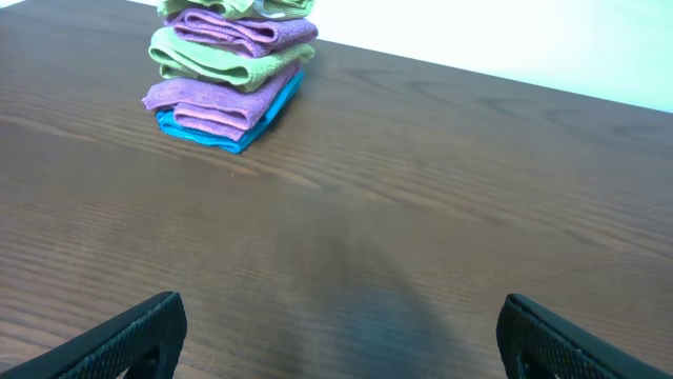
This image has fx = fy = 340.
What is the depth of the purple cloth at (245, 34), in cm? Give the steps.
Actual size ≈ 13.6 cm
Opposite edges: (173, 27), (308, 41)
Size in the image = sqrt((308 - 173)^2 + (41 - 27)^2) = 136 px
Distance from the camera = focal length * actual size / size in the image = 340 * 13.6 / 136 = 34.0 cm
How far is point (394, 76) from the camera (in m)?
0.517
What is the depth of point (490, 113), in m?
0.479
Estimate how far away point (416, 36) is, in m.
0.573
